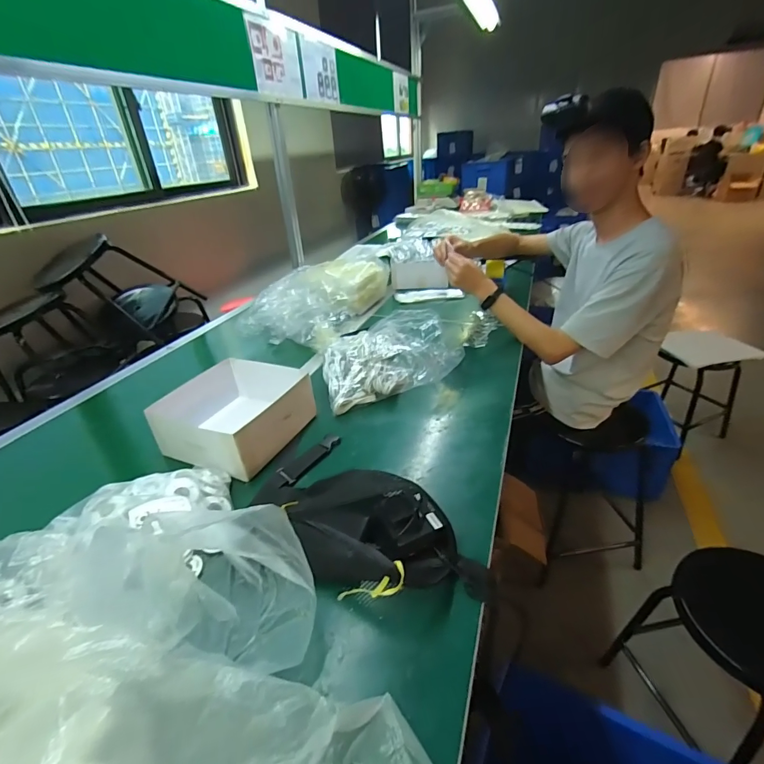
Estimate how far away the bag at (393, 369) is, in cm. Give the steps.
Edge pixels: (324, 381), (459, 335)
Actual size ≈ 31.1 cm
Apparent size = √((459 - 324)² + (381 - 335)²) = 143 px
Focal length ≈ 400 px
Depth = focal length × actual size / apparent size = 400 × 31.1 / 143 = 87.0 cm
